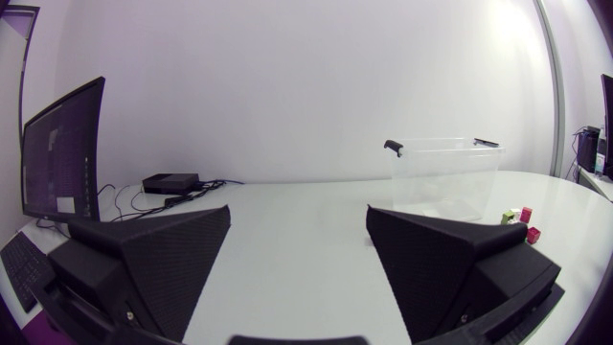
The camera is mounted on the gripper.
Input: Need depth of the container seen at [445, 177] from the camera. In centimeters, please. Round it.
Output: 36 cm
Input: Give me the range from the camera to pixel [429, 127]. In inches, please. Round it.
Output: 28 in
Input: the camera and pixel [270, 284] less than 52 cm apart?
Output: Yes
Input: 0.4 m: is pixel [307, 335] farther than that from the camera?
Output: No
